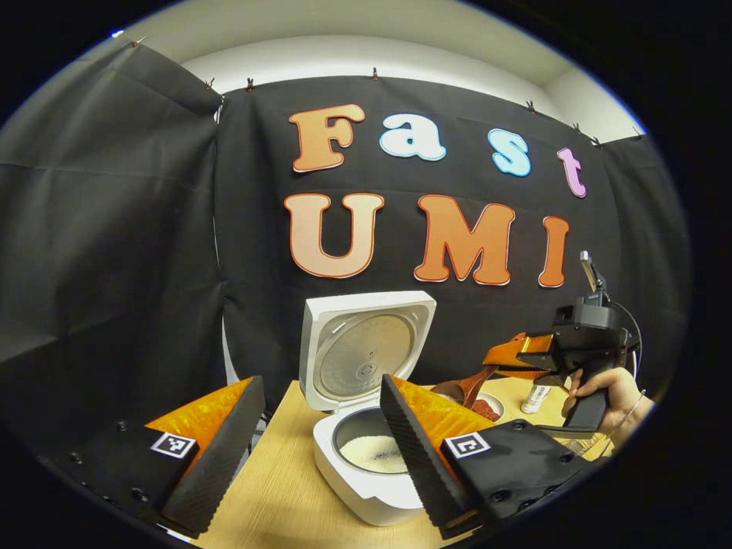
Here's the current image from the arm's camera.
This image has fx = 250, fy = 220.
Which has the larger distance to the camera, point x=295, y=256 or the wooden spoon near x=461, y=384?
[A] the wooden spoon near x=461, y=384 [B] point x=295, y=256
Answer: B
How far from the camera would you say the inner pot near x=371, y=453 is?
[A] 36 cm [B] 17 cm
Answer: A
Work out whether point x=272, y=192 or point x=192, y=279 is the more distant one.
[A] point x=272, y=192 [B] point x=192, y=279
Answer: A
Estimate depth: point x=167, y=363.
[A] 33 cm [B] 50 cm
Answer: B
